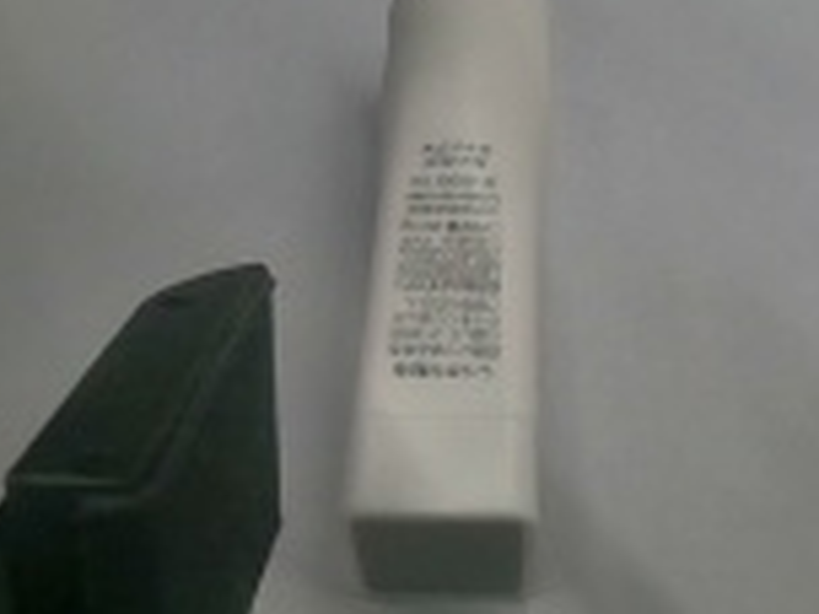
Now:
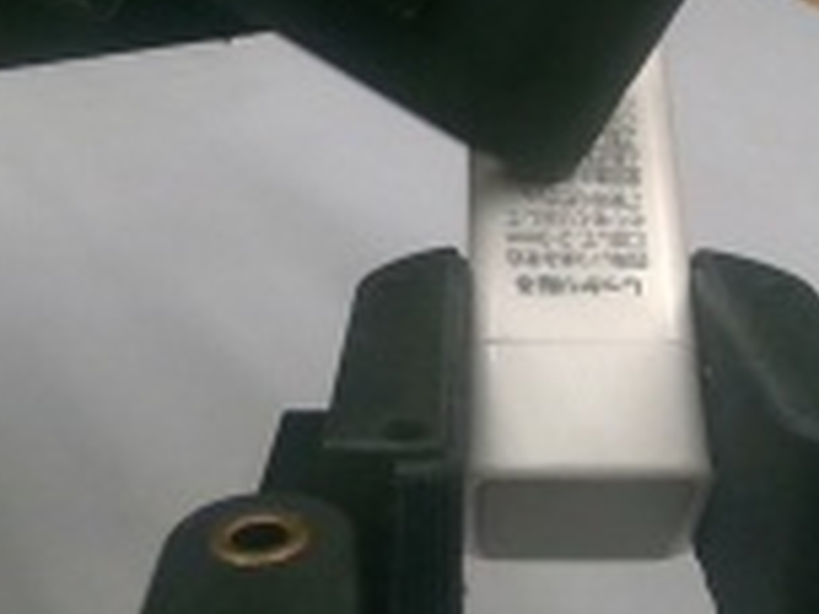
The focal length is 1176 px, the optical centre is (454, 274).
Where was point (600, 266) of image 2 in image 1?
moved
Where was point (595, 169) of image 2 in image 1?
moved
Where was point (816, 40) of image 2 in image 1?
out of view
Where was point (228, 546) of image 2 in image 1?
on the gripper
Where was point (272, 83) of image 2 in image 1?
out of view
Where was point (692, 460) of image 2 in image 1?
on the gripper
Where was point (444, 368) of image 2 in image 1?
on the gripper
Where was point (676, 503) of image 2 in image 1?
on the gripper
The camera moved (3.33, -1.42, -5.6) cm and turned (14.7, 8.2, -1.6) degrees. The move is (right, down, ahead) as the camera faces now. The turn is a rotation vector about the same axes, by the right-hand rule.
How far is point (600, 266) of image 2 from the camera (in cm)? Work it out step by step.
Same point in image 1: it moved, so can't triangulate
Depth by eye ≈ 8.7 cm
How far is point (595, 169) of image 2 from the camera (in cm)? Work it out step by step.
Same point in image 1: it moved, so can't triangulate
Depth by eye ≈ 9.1 cm
